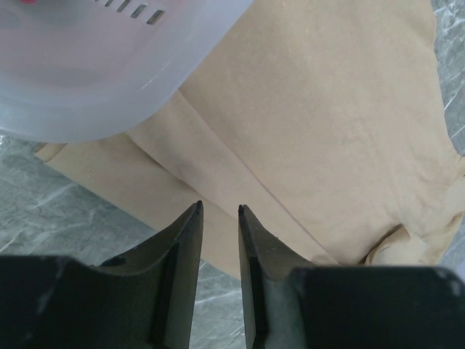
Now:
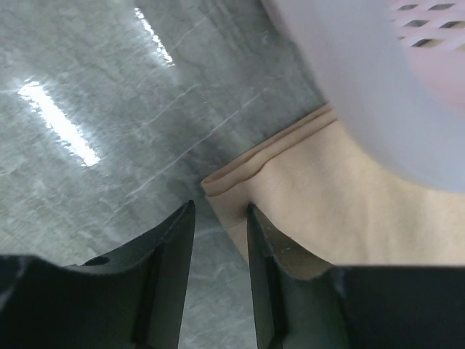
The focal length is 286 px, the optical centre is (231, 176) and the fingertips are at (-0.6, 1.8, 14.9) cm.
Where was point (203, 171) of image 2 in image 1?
[31, 143]
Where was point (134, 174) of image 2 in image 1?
out of view
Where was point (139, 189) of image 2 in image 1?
out of view
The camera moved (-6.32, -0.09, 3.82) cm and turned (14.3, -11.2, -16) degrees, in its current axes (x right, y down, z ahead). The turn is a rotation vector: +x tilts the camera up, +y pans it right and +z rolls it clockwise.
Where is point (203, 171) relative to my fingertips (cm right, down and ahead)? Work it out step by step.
Match in image 1: (31, 143)
Lens distortion: small
With the camera's turn undone = (31, 143) rotated by (-14.3, 11.2, 16) degrees = (112, 173)
Disparity in x = 112 - 203 = -91 px
Pixels from centre = 112 - 231 = -119 px
Depth = (focal length * move right - pixels from centre * move ahead) / disparity = (286 * (-6.32) - (-119) * 3.82) / (-91) = (-1807.52 - (-454.58)) / (-91) = -1352.94 / (-91) = 14.9 cm
Right of the camera = (x - centre x) * depth / focal length = (203 - 231) * 14.9 / 286 = -1.5 cm
Down from the camera = (y - centre y) * depth / focal length = (171 - 176) * 14.9 / 286 = -0.3 cm
From the fingertips = (right, down, depth) - fingertips = (-1.5, -0.3, 14.9) - (-0.6, 1.8, 14.9) = (-0.9, -2.1, 0.0) cm
Would the fingertips close on that exact spot? no
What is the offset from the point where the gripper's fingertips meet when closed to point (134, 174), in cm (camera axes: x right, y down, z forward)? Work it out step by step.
Match in image 1: out of view, so can't triangulate
Depth by eye ~ 14.2 cm
Right of the camera = (x - centre x) * depth / focal length = (134 - 231) * 14.2 / 286 = -4.8 cm
Down from the camera = (y - centre y) * depth / focal length = (174 - 176) * 14.2 / 286 = -0.1 cm
From the fingertips = (right, down, depth) - fingertips = (-4.8, -0.1, 14.2) - (-0.6, 1.8, 14.9) = (-4.2, -1.9, -0.7) cm
Would the fingertips close on that exact spot? maybe
